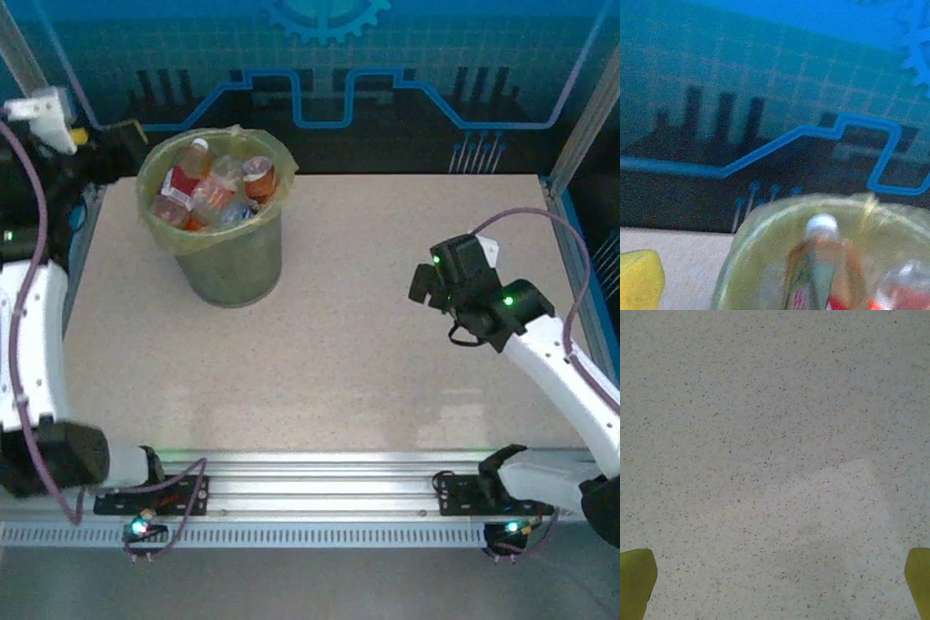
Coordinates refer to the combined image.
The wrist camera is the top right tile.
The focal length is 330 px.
* **the white-capped bottle at 814,283 above/below tool axis (wrist cam):** Down: 123 mm
* **tool tip to the bin at 740,262:** 206 mm
* **fingers to the white-capped bottle at 814,283 forward along the gripper's pointing direction:** 99 mm
